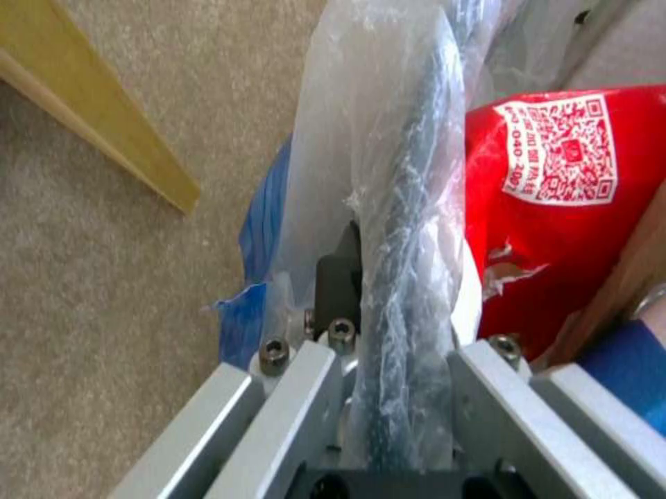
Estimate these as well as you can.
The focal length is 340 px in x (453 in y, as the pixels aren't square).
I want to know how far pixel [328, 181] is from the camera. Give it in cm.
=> about 14.7 centimetres
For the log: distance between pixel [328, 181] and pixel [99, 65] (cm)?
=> about 11.8 centimetres
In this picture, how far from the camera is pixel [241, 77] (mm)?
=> about 377 millimetres
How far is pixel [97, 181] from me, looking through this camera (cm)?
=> about 34.7 centimetres
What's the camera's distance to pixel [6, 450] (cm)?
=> about 31.2 centimetres
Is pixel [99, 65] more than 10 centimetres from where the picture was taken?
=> yes
